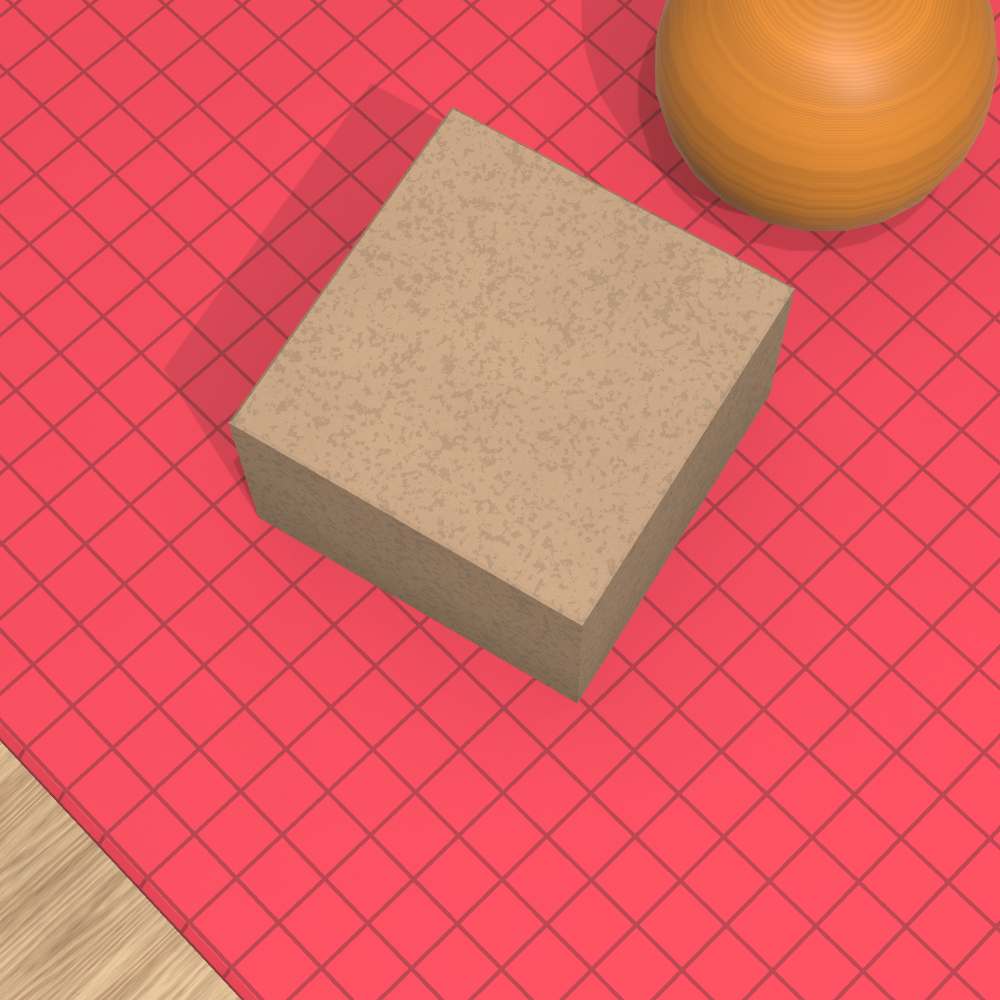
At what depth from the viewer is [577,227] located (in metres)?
0.517

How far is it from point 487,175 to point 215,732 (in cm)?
14.4

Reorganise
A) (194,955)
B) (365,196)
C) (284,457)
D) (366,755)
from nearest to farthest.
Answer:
(284,457) → (366,755) → (365,196) → (194,955)

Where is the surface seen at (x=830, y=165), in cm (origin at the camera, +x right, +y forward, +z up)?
(7.6, 52.9, 7.7)

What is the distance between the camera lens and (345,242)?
0.584m

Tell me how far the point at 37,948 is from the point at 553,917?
1.002 meters

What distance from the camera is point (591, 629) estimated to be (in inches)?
19.63

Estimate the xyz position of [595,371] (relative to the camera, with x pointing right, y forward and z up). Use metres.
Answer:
(0.021, 0.504, 0.028)

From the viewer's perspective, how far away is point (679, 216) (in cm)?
58.5

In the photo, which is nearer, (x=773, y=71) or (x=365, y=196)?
(x=773, y=71)

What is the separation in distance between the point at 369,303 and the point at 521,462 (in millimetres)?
51

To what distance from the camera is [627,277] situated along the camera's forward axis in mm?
513

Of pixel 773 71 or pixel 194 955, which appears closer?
pixel 773 71

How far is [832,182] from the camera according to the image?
0.533 m

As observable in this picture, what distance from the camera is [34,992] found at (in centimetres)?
144.7

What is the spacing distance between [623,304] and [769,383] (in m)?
0.061

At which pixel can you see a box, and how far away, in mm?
(512, 400), 502 mm

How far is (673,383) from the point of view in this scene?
0.503 meters
